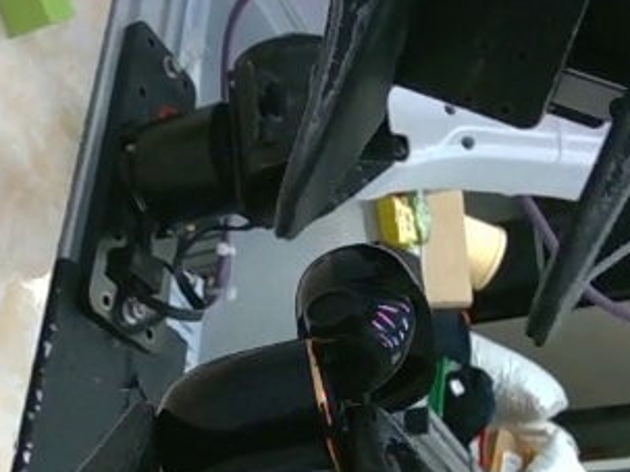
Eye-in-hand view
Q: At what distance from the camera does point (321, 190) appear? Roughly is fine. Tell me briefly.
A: From where the picture was taken, point (321, 190) is about 19 centimeters away.
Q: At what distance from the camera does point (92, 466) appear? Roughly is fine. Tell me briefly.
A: From where the picture was taken, point (92, 466) is about 11 centimeters away.
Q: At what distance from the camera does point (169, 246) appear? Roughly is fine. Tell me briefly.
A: From where the picture was taken, point (169, 246) is about 52 centimeters away.
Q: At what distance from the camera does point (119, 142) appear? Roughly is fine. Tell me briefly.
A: From where the picture was taken, point (119, 142) is about 50 centimeters away.
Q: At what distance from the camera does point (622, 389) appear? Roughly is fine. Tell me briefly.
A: From where the picture was taken, point (622, 389) is about 452 centimeters away.
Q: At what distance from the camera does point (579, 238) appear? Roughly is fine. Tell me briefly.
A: From where the picture was taken, point (579, 238) is about 17 centimeters away.
